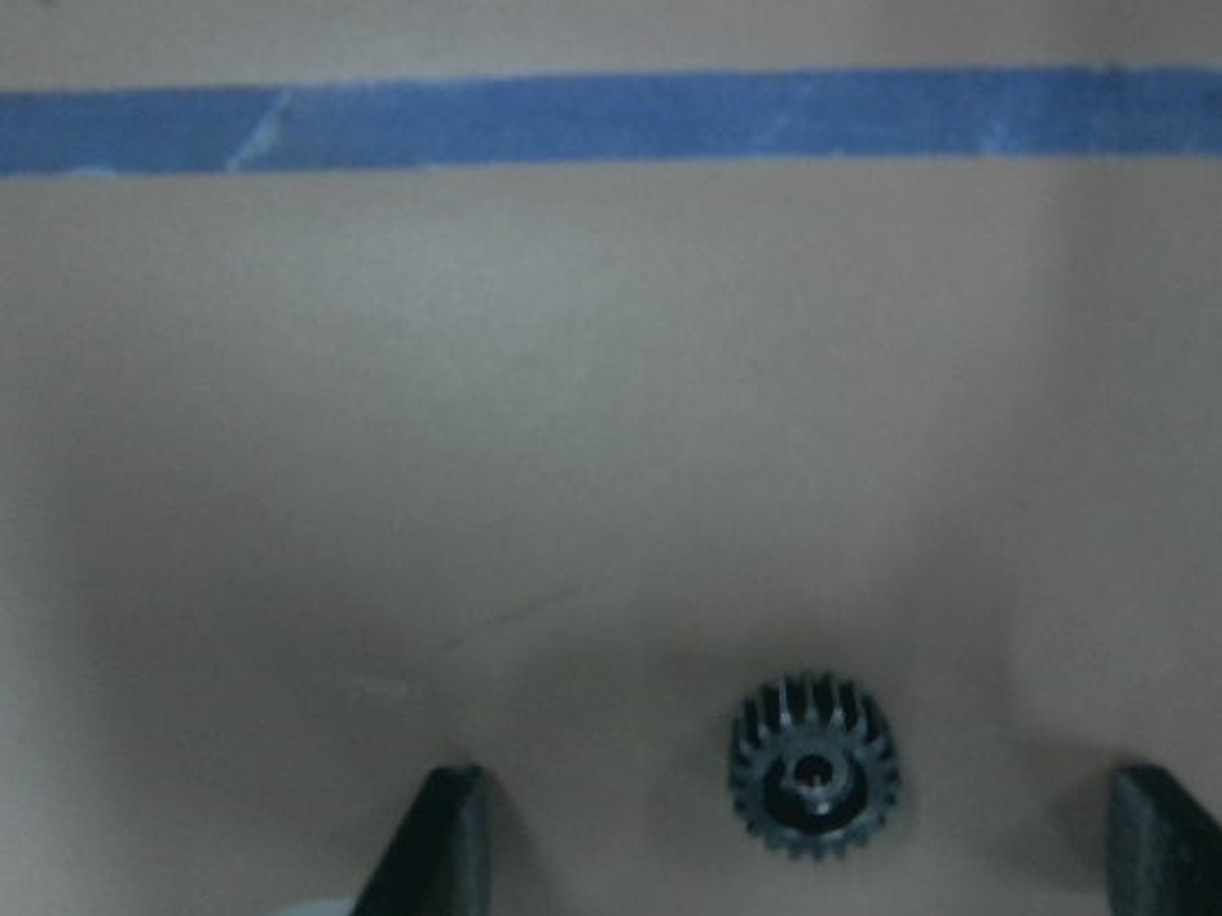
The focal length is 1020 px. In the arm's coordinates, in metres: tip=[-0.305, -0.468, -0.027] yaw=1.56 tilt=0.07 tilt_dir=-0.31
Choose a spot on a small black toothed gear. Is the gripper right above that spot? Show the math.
Small black toothed gear: at (815, 771)
Going straight down, the gripper lands at: (789, 784)
Error right in the image ≈ 0.003 m
Error up in the image ≈ 0.015 m
Image right, in the arm's axes = (cos(yaw), sin(yaw)) = (cos(1.56), sin(1.56)) = (0.011, 1.000)
Image up, in the arm's axes = (-sin(yaw), cos(yaw)) = (-1.000, 0.011)
Move = error right × image right + error up × image up = 0.003 × (0.011, 1.000) + 0.015 × (-1.000, 0.011) = (-0.015, 0.003) m
New position = tip + move = (-0.305, -0.468) + (-0.015, 0.003) = (-0.320, -0.465) m
Length of the move = √((-0.015)² + 0.003²) = 0.015 m
Lined up (within 0.02 m)? 0.015 < 0.02, so yes
